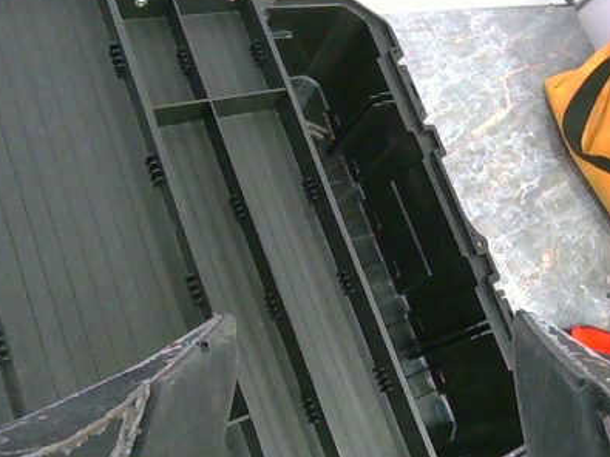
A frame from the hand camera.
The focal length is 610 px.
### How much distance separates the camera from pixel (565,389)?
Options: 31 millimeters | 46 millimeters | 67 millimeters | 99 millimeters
99 millimeters

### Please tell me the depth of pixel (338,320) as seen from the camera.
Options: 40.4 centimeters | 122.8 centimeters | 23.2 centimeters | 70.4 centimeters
40.4 centimeters

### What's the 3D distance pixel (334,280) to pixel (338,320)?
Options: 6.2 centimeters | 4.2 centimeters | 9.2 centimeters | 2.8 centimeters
2.8 centimeters

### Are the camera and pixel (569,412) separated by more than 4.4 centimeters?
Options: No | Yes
Yes

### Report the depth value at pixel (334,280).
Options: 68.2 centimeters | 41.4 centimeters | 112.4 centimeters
41.4 centimeters

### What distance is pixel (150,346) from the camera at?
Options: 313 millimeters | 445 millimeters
313 millimeters

